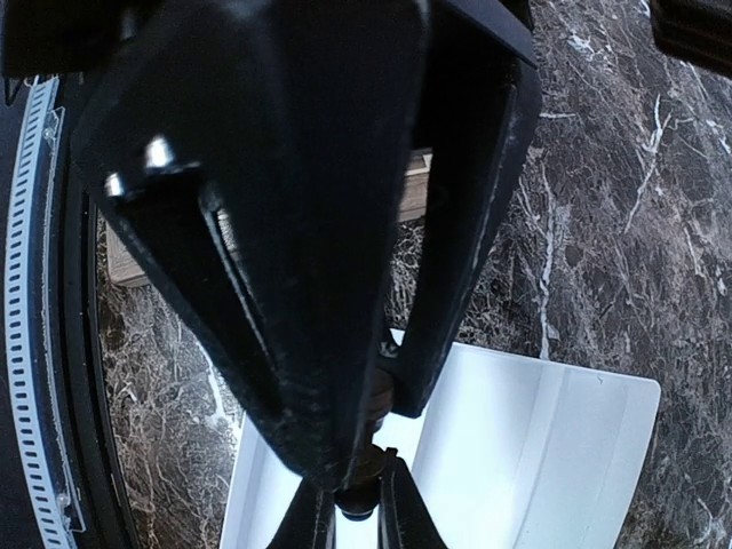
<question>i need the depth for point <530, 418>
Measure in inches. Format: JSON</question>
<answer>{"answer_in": 9.4}</answer>
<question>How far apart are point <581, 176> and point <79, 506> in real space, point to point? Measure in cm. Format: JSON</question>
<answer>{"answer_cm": 49.7}</answer>
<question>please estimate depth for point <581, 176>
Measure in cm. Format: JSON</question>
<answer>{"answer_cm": 26.8}</answer>
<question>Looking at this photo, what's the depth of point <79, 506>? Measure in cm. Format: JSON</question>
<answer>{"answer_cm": 23.6}</answer>
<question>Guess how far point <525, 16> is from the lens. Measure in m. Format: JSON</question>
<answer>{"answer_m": 0.074}</answer>
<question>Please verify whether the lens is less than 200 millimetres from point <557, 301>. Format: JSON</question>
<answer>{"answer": false}</answer>
